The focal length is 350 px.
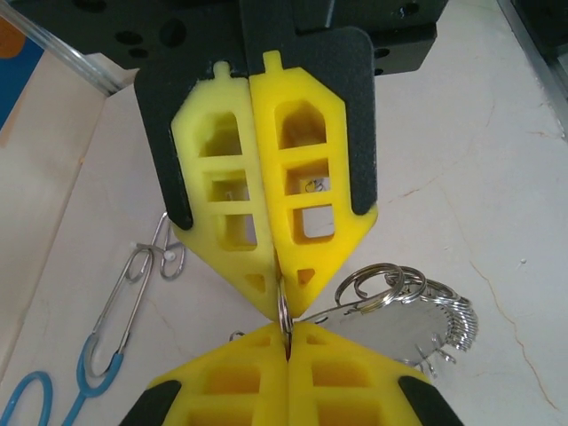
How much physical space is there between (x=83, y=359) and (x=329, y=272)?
0.430 m

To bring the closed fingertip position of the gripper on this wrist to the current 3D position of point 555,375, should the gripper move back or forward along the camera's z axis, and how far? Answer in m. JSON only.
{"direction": "forward", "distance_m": 0.110}

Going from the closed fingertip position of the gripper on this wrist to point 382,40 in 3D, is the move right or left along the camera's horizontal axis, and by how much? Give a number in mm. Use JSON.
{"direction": "right", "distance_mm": 28}

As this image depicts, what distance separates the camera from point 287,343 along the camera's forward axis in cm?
7.9

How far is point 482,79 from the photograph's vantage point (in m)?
0.315

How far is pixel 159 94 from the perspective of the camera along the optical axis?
7.5cm

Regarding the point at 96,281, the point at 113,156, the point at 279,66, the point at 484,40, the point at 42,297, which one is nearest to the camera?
the point at 279,66

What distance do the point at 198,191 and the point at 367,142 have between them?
4.0cm

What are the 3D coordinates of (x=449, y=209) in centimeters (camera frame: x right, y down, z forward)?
(13.2, -0.3, 27.8)

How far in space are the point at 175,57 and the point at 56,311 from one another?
1.788 ft

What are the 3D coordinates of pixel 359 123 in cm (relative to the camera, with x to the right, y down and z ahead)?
(1.6, -1.9, 7.3)

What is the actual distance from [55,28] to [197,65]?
0.124 feet

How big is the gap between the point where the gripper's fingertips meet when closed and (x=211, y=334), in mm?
271

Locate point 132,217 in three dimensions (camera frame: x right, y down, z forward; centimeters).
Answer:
(-21.8, 0.8, 50.0)

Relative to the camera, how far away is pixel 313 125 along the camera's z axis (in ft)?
0.267

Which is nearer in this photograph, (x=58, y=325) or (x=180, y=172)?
(x=180, y=172)

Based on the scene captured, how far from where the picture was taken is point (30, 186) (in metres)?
0.620

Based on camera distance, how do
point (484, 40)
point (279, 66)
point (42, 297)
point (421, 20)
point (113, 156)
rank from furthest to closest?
1. point (113, 156)
2. point (42, 297)
3. point (484, 40)
4. point (421, 20)
5. point (279, 66)

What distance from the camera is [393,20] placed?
97 mm

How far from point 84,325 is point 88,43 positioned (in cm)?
45.6

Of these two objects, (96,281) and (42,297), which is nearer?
(96,281)

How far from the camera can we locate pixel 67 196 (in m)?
0.673

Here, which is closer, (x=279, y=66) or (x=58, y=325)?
(x=279, y=66)

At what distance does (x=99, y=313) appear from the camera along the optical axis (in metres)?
0.441

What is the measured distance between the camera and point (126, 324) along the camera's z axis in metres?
0.407

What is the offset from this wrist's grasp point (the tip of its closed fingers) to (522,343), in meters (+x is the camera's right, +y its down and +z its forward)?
(0.148, 0.048, 0.124)
